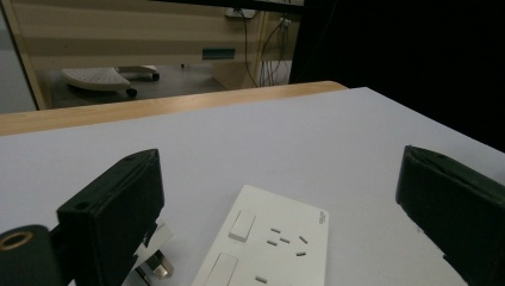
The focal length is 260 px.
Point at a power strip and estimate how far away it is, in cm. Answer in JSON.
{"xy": [267, 252], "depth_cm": 19.3}
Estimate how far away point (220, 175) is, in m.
0.293
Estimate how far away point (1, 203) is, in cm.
21.9
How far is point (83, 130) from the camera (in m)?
0.321
